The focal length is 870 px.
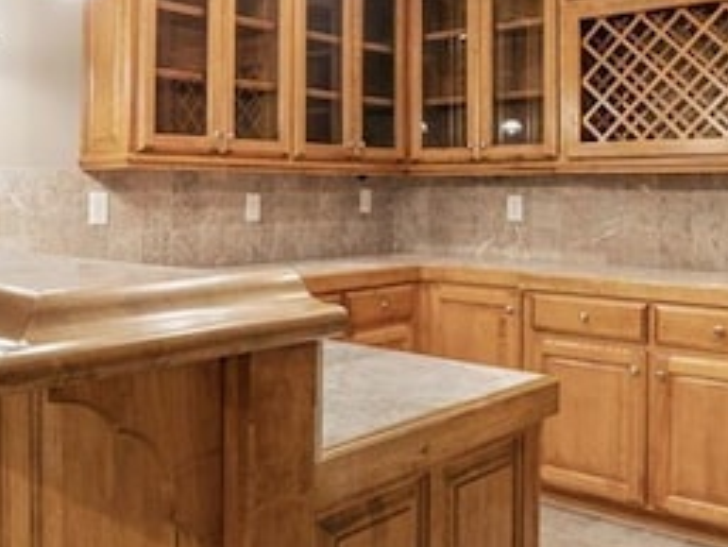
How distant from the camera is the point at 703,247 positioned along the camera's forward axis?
12.1ft

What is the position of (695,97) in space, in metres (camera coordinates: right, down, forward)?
(1.25, -0.67, 3.35)

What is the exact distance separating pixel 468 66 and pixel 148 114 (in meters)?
1.64

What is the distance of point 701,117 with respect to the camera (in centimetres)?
335

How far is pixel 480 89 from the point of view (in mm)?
4046

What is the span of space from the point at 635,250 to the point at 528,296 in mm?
686

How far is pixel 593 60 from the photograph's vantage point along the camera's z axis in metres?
3.56

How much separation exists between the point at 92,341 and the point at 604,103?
3146 millimetres

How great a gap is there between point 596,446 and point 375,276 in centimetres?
108

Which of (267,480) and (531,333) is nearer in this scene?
(267,480)

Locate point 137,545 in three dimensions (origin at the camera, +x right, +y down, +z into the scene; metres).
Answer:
(-0.28, 0.34, 1.10)

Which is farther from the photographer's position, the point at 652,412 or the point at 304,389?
the point at 652,412

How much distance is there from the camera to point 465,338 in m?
3.74

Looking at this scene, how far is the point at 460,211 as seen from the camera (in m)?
4.54

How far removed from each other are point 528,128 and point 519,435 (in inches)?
107

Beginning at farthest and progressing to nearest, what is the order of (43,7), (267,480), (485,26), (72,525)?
(485,26) → (43,7) → (72,525) → (267,480)

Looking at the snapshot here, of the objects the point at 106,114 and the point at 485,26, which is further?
the point at 485,26

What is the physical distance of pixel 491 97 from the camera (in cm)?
403

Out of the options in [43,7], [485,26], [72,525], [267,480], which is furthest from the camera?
[485,26]

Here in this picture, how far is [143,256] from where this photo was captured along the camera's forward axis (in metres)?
3.62

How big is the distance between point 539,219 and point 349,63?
3.84 feet

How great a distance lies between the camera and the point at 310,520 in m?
1.02

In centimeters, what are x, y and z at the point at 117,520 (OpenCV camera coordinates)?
(-32, 31, 112)
